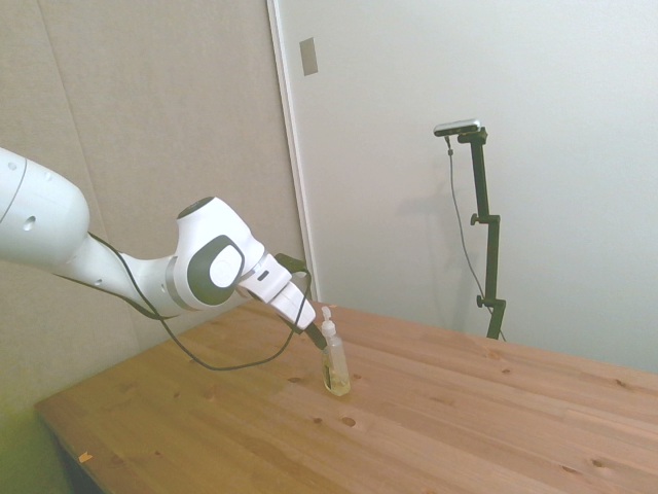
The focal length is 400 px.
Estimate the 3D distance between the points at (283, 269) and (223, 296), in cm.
11.2
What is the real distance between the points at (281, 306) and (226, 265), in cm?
11.4
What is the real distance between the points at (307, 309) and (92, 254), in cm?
32.7
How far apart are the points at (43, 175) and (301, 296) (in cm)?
38.3
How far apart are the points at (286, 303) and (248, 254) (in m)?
0.101
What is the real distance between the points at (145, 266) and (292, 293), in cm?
23.5
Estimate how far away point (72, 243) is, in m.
0.454
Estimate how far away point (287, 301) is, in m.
0.654
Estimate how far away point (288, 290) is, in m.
0.658
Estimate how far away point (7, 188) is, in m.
0.390
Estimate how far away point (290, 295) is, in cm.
65.6
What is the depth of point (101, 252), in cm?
57.1
